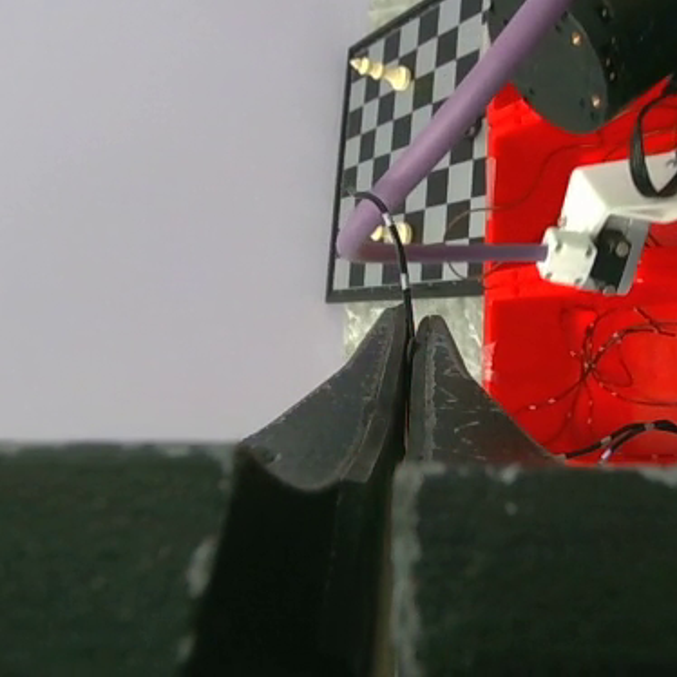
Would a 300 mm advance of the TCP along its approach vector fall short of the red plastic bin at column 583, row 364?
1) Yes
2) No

2) No

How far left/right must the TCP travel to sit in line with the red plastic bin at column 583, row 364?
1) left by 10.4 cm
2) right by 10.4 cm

2) right by 10.4 cm

